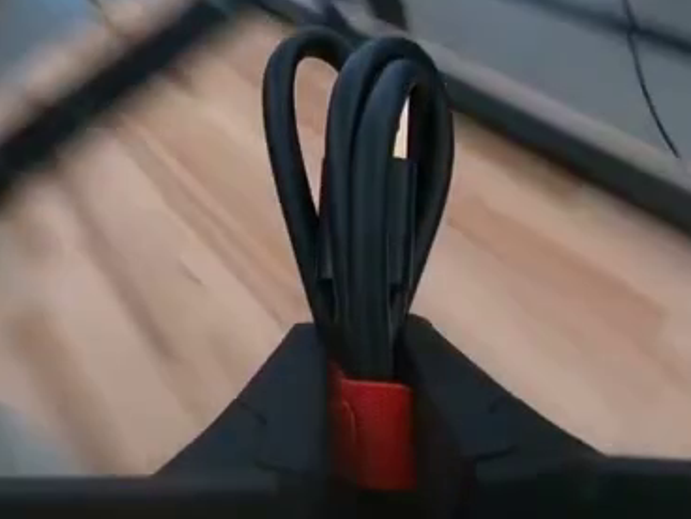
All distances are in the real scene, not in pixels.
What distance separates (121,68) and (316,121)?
22.0 cm

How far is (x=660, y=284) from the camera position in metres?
0.31

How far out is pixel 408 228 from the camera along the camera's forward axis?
10.0cm

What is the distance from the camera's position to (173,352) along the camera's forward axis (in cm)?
36.3

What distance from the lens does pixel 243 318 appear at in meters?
0.36

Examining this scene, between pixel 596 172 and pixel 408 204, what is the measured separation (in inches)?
11.19

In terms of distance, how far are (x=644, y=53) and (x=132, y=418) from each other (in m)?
1.60

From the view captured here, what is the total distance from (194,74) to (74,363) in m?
0.28

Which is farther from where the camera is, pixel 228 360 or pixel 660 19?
pixel 660 19

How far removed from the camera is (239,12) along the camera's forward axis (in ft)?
1.81

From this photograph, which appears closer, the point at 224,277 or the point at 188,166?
the point at 224,277

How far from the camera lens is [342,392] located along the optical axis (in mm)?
89

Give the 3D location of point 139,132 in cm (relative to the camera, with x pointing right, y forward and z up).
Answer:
(-17.4, 49.8, 10.7)

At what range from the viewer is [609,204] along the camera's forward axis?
0.35m

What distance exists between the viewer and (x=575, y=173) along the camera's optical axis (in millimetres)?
363

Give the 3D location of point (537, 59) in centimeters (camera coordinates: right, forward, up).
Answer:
(50.7, 165.0, 53.2)

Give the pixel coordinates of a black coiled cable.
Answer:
(365,166)

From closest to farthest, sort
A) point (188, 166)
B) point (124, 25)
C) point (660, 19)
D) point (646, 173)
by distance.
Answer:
point (646, 173) < point (188, 166) < point (124, 25) < point (660, 19)
